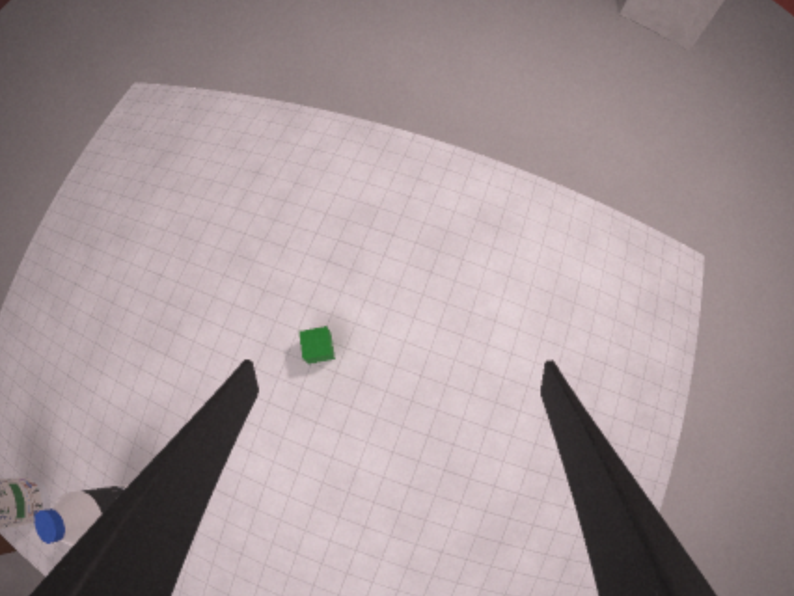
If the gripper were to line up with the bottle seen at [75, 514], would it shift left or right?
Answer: To line up with the bottle seen at [75, 514], the gripper must shift left.
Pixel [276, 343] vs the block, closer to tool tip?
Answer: From the fingertips, the nearer of pixel [276, 343] and the block is the block.
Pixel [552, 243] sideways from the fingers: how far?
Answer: Relative to the jaws, the side-to-side position of pixel [552, 243] is 16.0 cm to the right.
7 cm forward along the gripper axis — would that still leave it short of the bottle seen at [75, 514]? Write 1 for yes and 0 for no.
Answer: 0
